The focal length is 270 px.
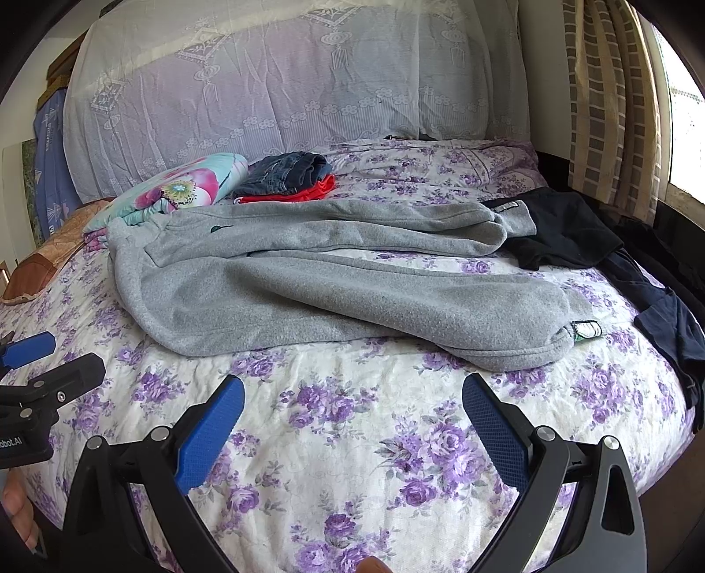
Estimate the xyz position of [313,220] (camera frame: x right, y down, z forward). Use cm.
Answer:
(-6.8, -13.8, 44.5)

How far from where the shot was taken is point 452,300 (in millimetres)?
239

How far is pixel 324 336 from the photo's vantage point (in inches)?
9.10

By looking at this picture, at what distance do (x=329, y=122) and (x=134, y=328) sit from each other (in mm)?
783

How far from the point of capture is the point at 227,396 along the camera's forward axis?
9.4 cm

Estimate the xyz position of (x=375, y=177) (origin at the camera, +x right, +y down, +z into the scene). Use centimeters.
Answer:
(5.9, -33.9, 69.2)

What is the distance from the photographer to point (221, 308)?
0.851 feet

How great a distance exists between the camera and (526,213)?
1.133 feet

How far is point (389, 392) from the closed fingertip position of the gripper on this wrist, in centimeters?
6.8

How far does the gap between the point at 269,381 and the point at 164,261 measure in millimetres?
314

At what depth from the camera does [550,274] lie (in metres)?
0.311

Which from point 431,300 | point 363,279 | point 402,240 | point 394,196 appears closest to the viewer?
point 431,300

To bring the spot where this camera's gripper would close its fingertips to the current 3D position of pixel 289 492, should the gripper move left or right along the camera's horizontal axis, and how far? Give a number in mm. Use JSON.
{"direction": "left", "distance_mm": 38}

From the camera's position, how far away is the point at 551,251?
32.0 centimetres

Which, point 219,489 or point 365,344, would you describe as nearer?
point 219,489

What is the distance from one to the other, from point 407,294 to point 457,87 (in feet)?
2.708

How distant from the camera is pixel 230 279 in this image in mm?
306

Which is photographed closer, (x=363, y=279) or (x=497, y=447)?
(x=497, y=447)

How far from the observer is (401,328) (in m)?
0.222

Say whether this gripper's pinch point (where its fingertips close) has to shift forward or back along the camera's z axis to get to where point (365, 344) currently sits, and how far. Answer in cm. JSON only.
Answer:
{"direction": "forward", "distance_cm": 10.0}

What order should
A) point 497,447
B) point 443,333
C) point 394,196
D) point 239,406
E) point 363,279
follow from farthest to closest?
1. point 394,196
2. point 363,279
3. point 443,333
4. point 239,406
5. point 497,447

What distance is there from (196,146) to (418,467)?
106.6cm

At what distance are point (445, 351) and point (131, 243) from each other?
382mm

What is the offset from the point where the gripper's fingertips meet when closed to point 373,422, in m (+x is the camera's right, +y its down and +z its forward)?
(0.012, 0.043, 0.037)

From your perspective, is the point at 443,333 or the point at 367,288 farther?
the point at 367,288

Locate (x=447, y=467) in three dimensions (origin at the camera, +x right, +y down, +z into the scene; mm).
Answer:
(57, 102, 136)
